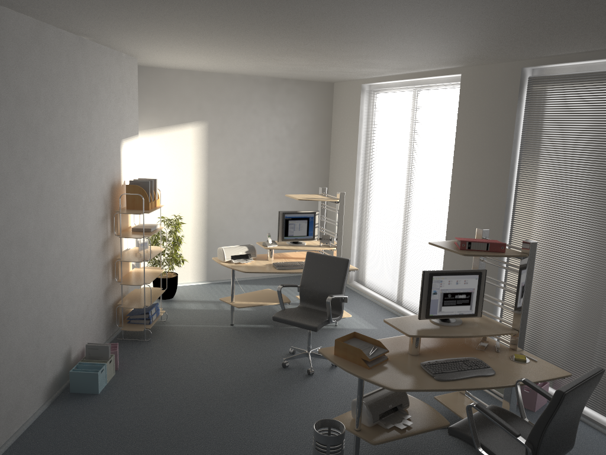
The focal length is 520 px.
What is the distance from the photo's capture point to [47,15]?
368 centimetres

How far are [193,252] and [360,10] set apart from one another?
16.8 feet

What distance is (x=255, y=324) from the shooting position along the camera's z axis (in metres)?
6.19

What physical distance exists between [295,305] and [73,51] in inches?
157

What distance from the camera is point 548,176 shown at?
468cm

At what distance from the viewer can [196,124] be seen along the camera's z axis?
7.23 metres

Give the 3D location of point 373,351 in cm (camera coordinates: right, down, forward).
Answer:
(49, 85, 363)

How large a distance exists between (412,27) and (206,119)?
4.28m

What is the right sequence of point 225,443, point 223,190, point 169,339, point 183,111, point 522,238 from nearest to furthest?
point 225,443 → point 522,238 → point 169,339 → point 183,111 → point 223,190

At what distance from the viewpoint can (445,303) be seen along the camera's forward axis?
392cm

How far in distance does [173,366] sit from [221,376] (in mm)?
513

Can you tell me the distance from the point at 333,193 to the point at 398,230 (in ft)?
5.49

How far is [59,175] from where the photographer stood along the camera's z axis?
4.30 metres

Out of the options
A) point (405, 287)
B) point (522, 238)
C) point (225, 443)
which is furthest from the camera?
point (405, 287)

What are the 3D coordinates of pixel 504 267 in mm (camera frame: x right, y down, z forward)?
(1546, 306, 4027)

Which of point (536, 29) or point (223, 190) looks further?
point (223, 190)

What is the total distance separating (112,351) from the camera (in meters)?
4.87

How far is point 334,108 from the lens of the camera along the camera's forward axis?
26.3ft

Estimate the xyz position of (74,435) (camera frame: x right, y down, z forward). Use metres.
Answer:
(-1.68, 1.53, 3.87)

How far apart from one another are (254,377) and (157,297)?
1613 mm

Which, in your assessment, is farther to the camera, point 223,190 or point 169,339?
point 223,190

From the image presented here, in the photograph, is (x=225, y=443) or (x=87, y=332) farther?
(x=87, y=332)

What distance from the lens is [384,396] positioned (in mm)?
3775
